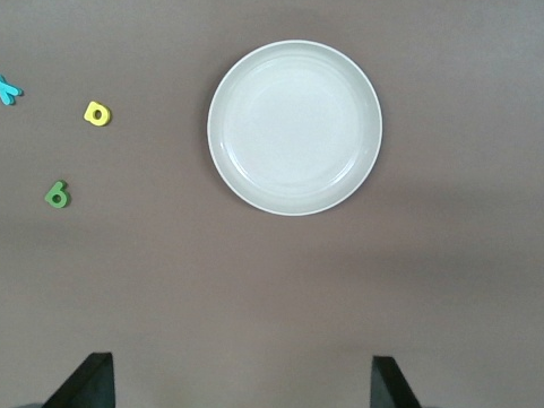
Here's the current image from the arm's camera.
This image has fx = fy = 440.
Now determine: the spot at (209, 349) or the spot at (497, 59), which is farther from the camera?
spot at (209, 349)
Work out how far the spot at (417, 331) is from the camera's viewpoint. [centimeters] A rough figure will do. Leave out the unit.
60
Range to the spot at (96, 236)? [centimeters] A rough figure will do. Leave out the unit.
56
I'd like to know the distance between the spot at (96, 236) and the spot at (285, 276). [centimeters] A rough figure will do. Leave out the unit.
25
